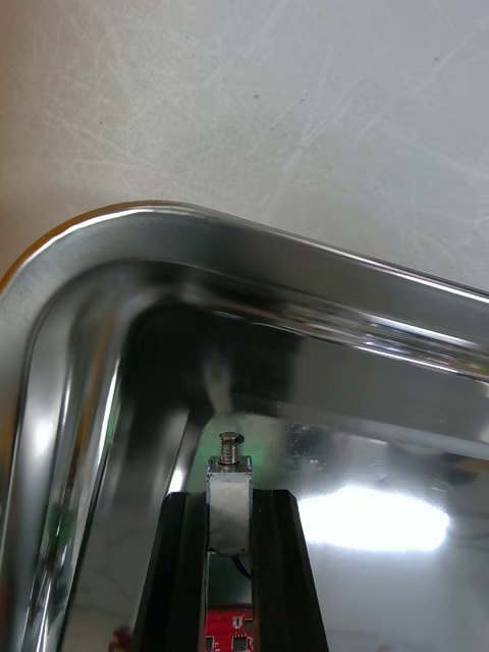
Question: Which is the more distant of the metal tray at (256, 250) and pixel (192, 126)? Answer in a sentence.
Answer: Given the metal tray at (256, 250) and pixel (192, 126), the farther one from the lens is pixel (192, 126).

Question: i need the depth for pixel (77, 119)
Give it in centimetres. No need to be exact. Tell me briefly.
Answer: Pixel (77, 119) lies at roughly 10 centimetres from the camera.

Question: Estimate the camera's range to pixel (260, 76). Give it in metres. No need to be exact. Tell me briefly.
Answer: Measured from the camera, pixel (260, 76) is 0.10 metres away.

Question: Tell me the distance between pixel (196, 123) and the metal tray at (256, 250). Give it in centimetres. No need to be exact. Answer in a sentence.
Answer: The Euclidean distance from pixel (196, 123) to the metal tray at (256, 250) measures 4 centimetres.

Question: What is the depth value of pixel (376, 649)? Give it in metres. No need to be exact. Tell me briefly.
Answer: Pixel (376, 649) lies at roughly 0.17 metres from the camera.

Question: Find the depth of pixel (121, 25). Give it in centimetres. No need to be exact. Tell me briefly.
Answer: Pixel (121, 25) lies at roughly 10 centimetres from the camera.

